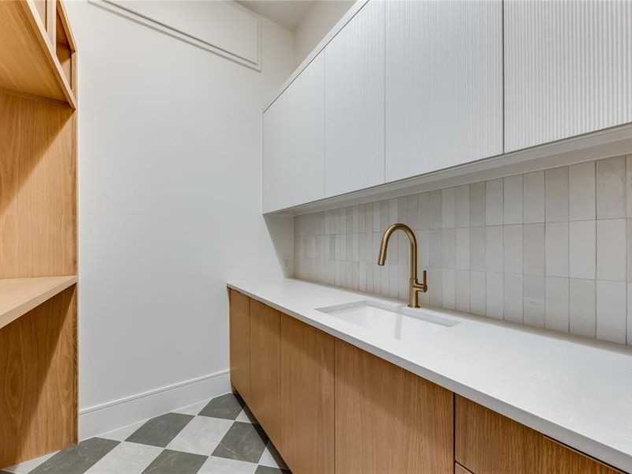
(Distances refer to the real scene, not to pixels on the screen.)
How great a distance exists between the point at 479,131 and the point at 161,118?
5.76 ft

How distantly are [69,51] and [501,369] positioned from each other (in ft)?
7.48

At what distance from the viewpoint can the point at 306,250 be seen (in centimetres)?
211

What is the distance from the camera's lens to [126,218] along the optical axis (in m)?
1.58

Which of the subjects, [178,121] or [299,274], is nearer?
[178,121]

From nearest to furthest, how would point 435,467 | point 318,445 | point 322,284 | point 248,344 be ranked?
point 435,467 < point 318,445 < point 248,344 < point 322,284

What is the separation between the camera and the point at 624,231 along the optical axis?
0.74m

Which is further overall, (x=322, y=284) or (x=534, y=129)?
(x=322, y=284)

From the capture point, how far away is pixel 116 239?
1.55m

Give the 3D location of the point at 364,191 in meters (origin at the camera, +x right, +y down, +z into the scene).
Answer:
(0.22, -0.21, 1.25)

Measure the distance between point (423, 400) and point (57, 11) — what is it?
200cm

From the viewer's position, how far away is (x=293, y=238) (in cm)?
226

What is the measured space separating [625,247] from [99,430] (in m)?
2.36

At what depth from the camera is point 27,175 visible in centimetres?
131

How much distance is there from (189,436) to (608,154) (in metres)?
2.07

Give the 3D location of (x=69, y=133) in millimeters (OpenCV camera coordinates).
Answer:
(-1291, -543, 1396)

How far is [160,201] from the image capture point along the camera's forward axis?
5.52 ft

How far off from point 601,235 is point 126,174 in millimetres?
2105

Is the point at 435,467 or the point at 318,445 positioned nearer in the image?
the point at 435,467

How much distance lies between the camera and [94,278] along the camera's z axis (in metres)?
1.48

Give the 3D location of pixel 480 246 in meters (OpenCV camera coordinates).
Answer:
(0.63, 0.03, 1.05)

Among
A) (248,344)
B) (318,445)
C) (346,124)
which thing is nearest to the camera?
(318,445)

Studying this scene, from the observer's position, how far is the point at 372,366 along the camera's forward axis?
755 mm
